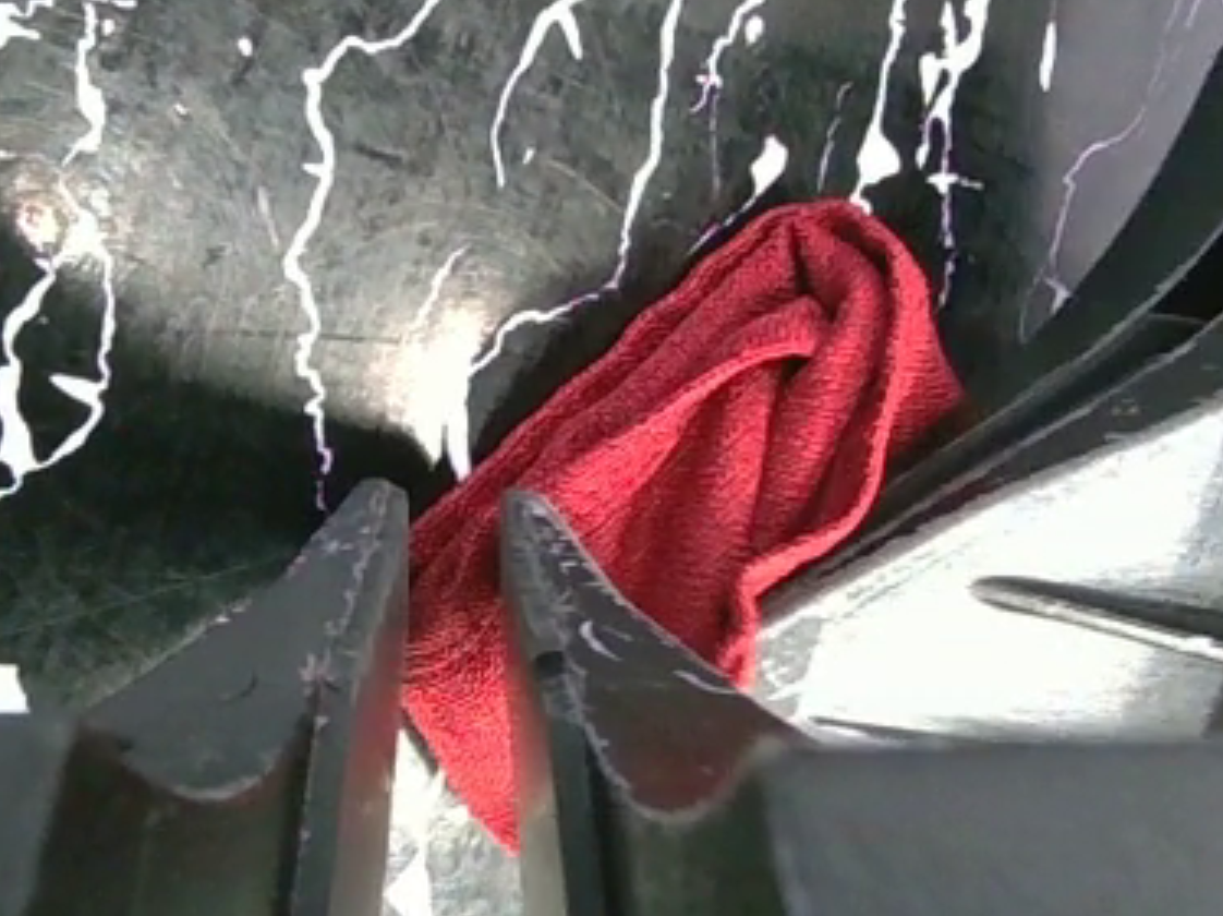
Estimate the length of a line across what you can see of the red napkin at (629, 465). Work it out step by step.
True span ≈ 3.6 cm
Opposite edges: (560, 390), (757, 604)
Apparent span = √((757 - 560)² + (604 - 390)²) = 291 px
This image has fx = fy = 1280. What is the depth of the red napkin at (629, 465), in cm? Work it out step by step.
Depth = focal length · true span / apparent span = 1280 · 3.6 / 291 = 15.8 cm
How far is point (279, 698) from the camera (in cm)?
8.5
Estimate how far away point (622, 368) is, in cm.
16.5
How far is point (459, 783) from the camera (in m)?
0.157
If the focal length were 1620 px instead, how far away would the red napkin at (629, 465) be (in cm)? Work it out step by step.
Depth = focal length · true span / apparent span = 1620 · 3.6 / 291 = 20.0 cm
